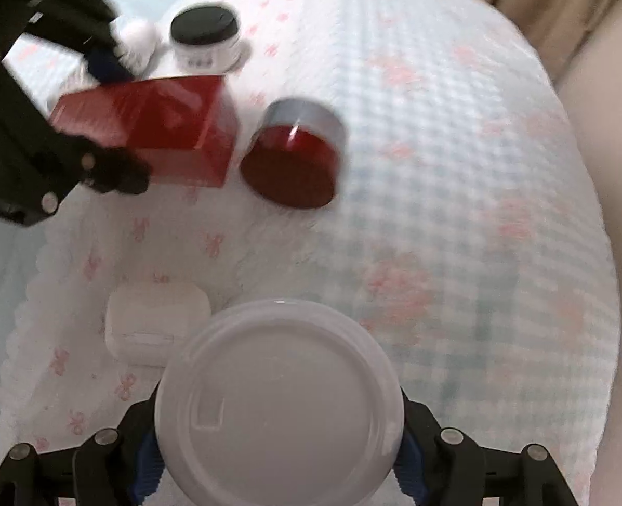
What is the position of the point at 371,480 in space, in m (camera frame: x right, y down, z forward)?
(0.020, 0.065, 0.075)

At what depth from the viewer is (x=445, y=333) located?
16.5 cm

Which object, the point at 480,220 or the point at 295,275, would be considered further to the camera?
the point at 480,220

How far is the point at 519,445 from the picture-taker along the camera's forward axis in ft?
0.487

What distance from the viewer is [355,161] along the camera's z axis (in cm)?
19.3

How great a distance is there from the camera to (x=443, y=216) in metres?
0.189

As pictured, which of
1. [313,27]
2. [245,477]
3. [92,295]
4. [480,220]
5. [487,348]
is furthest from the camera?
[313,27]

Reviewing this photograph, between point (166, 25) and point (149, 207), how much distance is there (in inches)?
8.24

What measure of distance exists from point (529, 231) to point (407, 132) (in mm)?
115

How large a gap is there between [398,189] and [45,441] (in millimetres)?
263

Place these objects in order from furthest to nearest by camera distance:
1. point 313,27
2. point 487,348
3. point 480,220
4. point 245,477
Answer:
point 313,27, point 480,220, point 487,348, point 245,477

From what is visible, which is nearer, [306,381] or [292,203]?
[306,381]

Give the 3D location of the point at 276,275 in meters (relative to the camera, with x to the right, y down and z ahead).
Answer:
(-0.018, 0.012, 0.163)

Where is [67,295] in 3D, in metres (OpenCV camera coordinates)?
(-0.138, 0.021, 0.143)

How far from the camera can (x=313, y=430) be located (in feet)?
0.268

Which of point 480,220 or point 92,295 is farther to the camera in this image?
point 480,220

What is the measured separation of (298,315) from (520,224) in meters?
0.195

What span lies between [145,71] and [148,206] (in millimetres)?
131

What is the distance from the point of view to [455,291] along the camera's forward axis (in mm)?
174

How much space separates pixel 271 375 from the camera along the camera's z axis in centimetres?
8.7

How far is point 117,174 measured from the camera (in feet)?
0.383

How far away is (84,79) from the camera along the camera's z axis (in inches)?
6.04

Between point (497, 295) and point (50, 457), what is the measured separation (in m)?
0.231
